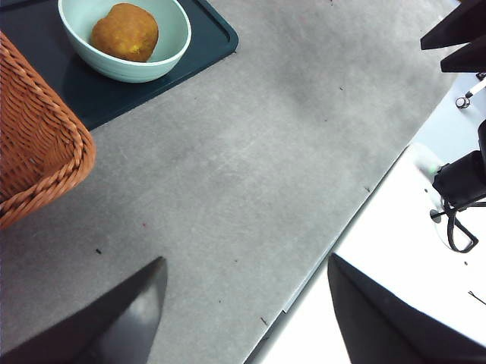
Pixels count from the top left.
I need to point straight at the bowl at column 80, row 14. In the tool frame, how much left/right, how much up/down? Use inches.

It's 6.6 inches left and 4.2 inches up in the gripper's frame.

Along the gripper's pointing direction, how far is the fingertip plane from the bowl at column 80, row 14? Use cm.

27.3 centimetres ahead.

